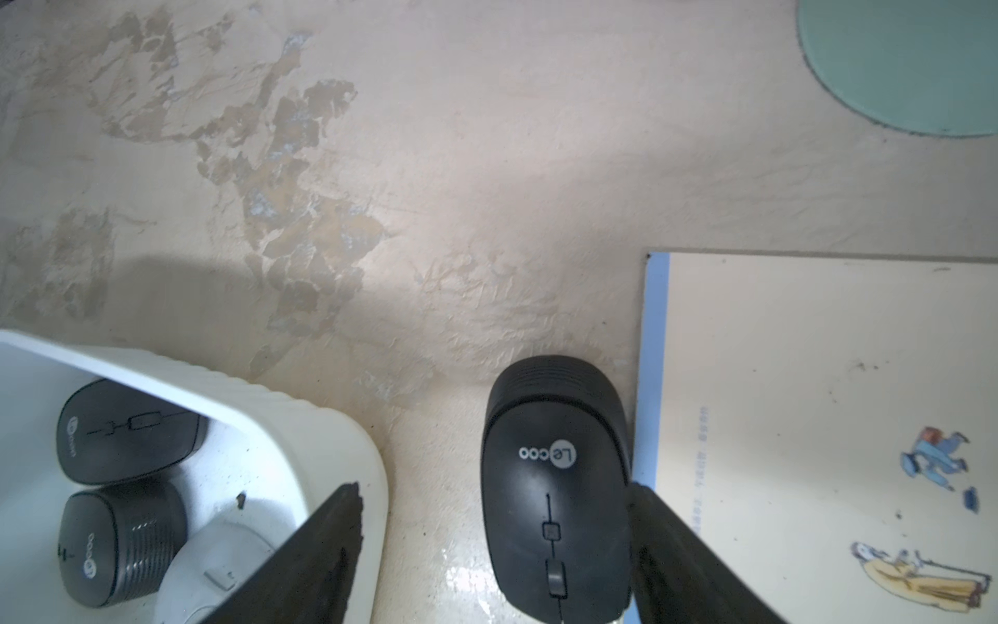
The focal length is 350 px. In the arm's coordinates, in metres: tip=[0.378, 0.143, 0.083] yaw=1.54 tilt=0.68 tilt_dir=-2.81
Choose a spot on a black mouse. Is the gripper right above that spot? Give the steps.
Black mouse: at (556, 486)
Where the gripper would land: (523, 471)
Offset right in the picture ≈ 0.012 m
Offset up in the picture ≈ -0.004 m
Picture right, in the arm's axes = (cos(yaw), sin(yaw)) = (cos(1.54), sin(1.54)) = (0.031, 1.000)
Picture up, in the arm's axes = (-sin(yaw), cos(yaw)) = (-1.000, 0.031)
Move = offset right × picture right + offset up × picture up = 0.012 × (0.031, 1.000) + (-0.004) × (-1.000, 0.031) = (0.004, 0.012) m
Target = tip + move = (0.378, 0.143) + (0.004, 0.012) = (0.382, 0.155) m
Distance to move = √(0.004² + 0.012²) = 0.013 m
Lined up (within 0.02 m)? 0.013 < 0.02, so yes
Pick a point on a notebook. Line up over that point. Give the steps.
Notebook: at (810, 379)
Where the gripper would land: (523, 471)
Offset right in the picture ≈ 0.105 m
Offset up in the picture ≈ 0.033 m
Picture right, in the arm's axes = (cos(yaw), sin(yaw)) = (cos(1.54), sin(1.54)) = (0.031, 1.000)
Picture up, in the arm's axes = (-sin(yaw), cos(yaw)) = (-1.000, 0.031)
Move = offset right × picture right + offset up × picture up = 0.105 × (0.031, 1.000) + 0.033 × (-1.000, 0.031) = (-0.030, 0.106) m
Target = tip + move = (0.378, 0.143) + (-0.030, 0.106) = (0.348, 0.249) m
Distance to move = √((-0.030)² + 0.106²) = 0.110 m
Lined up before moving (within 0.02 m)? 0.110 ≥ 0.02, so no
